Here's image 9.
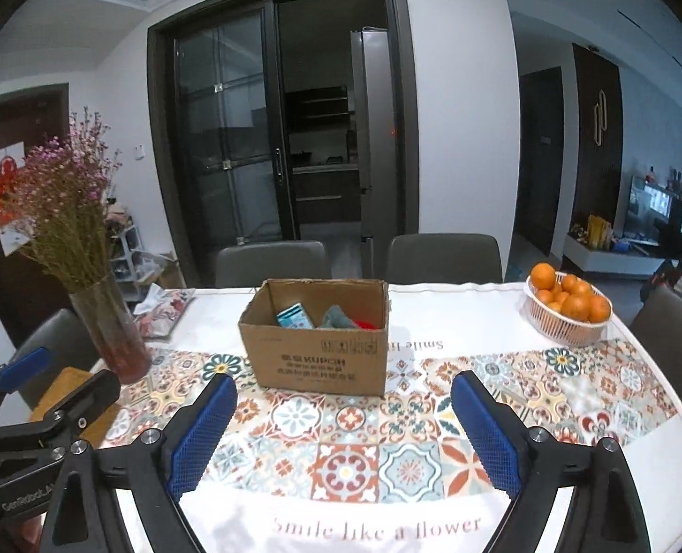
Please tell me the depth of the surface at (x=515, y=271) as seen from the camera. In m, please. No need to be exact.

Around 2.3 metres.

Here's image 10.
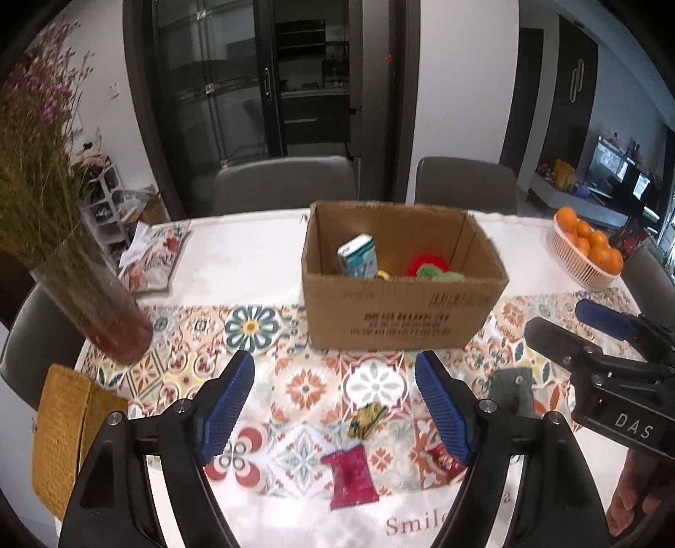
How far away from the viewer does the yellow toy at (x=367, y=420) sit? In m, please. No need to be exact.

Around 0.3 metres.

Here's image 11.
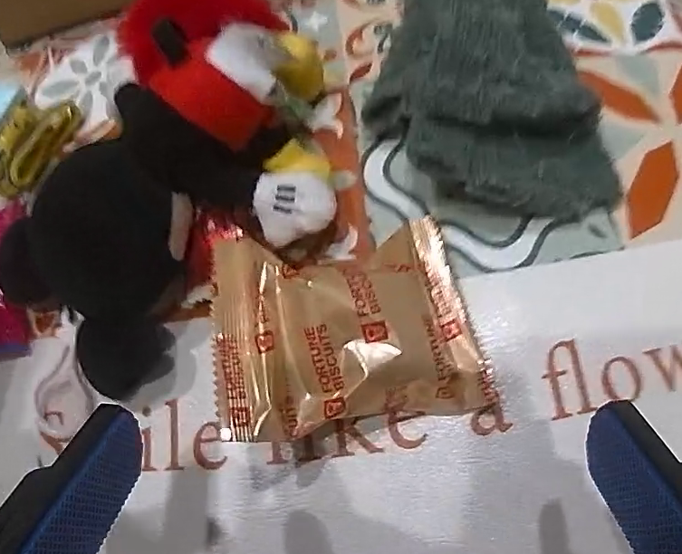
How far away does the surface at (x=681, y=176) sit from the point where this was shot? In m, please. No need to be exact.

Around 0.2 metres.

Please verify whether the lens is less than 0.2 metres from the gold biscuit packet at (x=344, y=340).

Yes.

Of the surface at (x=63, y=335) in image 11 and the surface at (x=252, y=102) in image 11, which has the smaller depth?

The surface at (x=252, y=102) in image 11.

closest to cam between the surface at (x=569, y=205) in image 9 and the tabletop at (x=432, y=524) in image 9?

The tabletop at (x=432, y=524) in image 9.

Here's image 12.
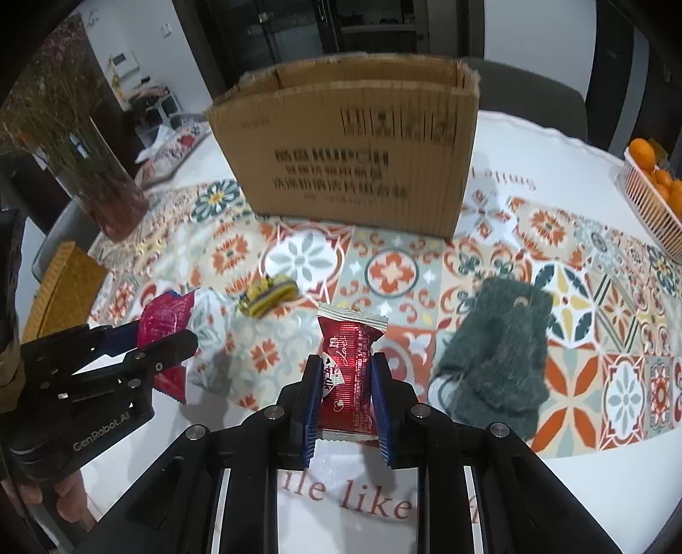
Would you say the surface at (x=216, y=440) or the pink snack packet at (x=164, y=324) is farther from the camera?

The pink snack packet at (x=164, y=324).

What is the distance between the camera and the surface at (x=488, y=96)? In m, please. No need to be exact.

Around 0.4 metres.

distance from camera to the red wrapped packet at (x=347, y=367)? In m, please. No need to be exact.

Around 0.1 metres.

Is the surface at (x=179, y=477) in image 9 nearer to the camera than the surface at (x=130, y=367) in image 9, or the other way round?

The surface at (x=179, y=477) in image 9.

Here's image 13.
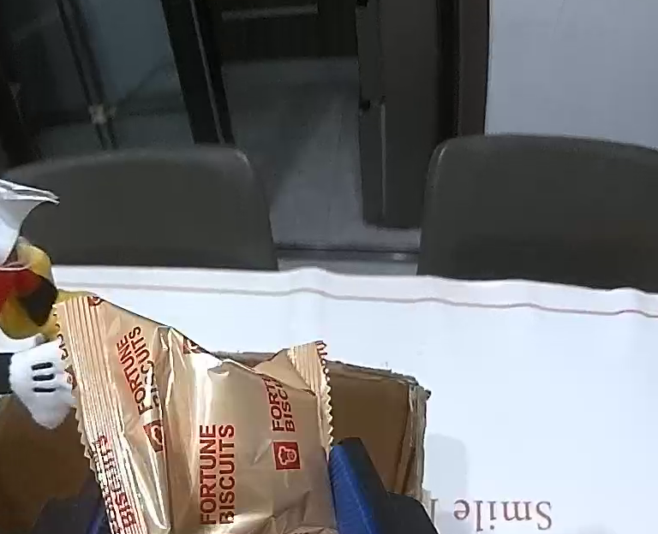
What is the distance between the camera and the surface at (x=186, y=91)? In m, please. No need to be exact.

Around 1.4 metres.

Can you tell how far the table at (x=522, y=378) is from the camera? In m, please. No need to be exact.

Around 0.4 metres.

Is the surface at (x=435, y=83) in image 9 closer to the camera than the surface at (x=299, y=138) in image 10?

Yes.

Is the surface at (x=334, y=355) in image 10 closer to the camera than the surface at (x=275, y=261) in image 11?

No.

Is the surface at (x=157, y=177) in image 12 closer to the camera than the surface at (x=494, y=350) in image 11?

No.

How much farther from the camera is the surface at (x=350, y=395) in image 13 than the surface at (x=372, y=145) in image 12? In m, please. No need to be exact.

0.1 metres.

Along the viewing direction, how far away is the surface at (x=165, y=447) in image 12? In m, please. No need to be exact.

Around 0.2 metres.

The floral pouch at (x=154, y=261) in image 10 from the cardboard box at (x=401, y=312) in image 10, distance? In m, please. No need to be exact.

Around 0.5 metres.

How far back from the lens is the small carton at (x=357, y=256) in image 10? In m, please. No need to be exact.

Around 0.4 metres.

